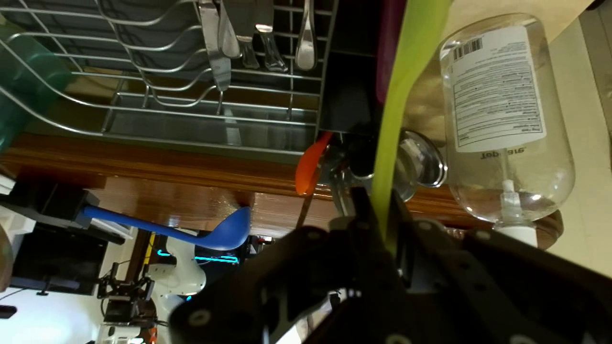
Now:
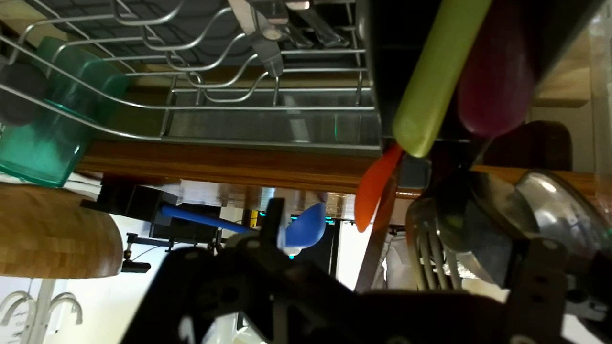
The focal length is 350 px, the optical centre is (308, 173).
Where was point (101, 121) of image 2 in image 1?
[39, 110]
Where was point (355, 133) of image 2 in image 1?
[280, 142]
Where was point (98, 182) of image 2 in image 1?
[11, 182]
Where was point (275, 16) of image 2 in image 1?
[242, 35]
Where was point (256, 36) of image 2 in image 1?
[216, 52]
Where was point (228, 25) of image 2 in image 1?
[187, 42]
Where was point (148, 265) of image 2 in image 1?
[13, 309]
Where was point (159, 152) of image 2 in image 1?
[95, 148]
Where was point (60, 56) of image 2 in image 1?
[12, 43]
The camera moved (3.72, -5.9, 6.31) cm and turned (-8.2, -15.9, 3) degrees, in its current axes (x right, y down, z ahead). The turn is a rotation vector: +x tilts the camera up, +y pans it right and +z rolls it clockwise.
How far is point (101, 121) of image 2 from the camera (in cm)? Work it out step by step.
Same point in image 1: (39, 110)
Lens distortion: small
Without the rotation = (39, 110) rotated by (8.2, 15.9, -3) degrees = (160, 80)
Parallax in x = 160 - 101 = 59 px
Pixels from centre = 160 - 308 = -148 px
Depth = (focal length × move right - pixels from centre × move ahead) / parallax = (350 × 3.72 - (-148) × 6.31) / 59 = (1302 - (-933.88)) / 59 = 2235.88 / 59 = 37.9 cm
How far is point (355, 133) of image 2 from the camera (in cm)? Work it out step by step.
Same point in image 1: (280, 142)
Lens distortion: small
Without the rotation = (280, 142) rotated by (8.2, 15.9, -3) degrees = (376, 88)
Parallax in y = 88 - 133 = -45 px
Pixels from centre = 88 - 173 = -85 px
Depth = (focal length × move down - pixels from centre × move ahead) / parallax = (350 × (-5.9) - (-85) × 6.31) / (-45) = (-2065 - (-536.35)) / (-45) = -1528.65 / (-45) = 34.0 cm
